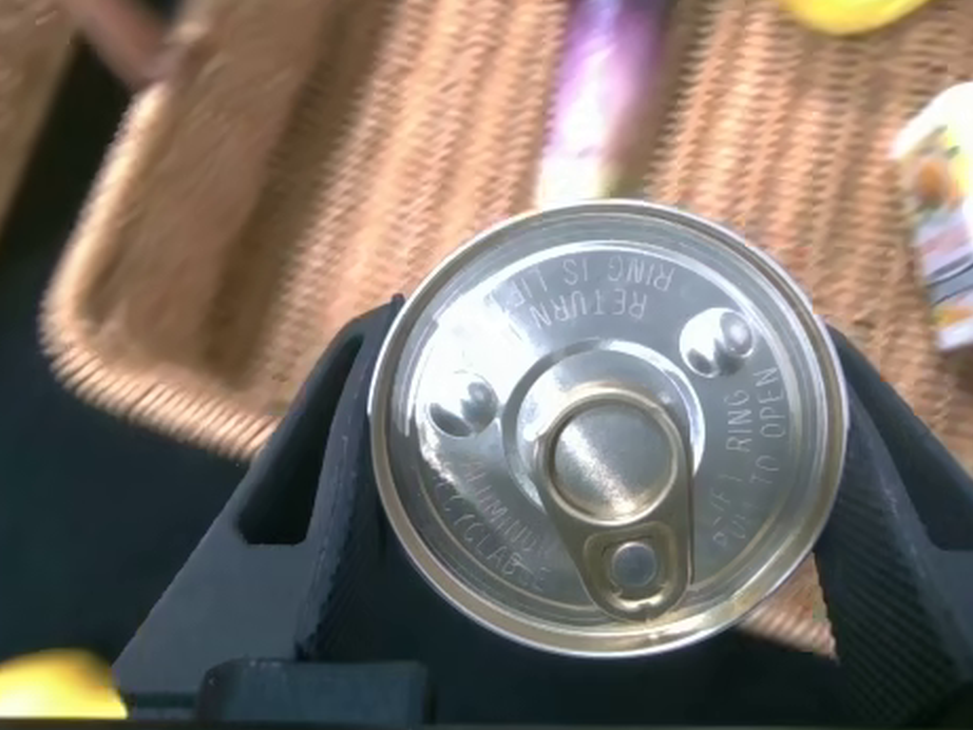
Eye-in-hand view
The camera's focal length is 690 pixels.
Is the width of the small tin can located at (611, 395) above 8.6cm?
Nope
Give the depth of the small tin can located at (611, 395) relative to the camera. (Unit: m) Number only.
0.093
